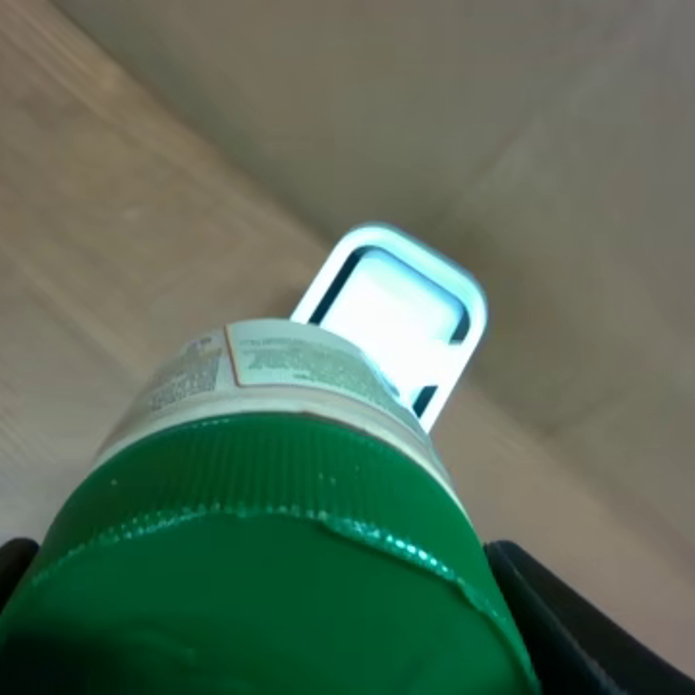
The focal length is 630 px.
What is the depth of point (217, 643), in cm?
6.4
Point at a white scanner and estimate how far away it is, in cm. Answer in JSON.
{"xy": [398, 307], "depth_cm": 31.5}
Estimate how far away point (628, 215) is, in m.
0.294
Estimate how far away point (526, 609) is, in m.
0.075
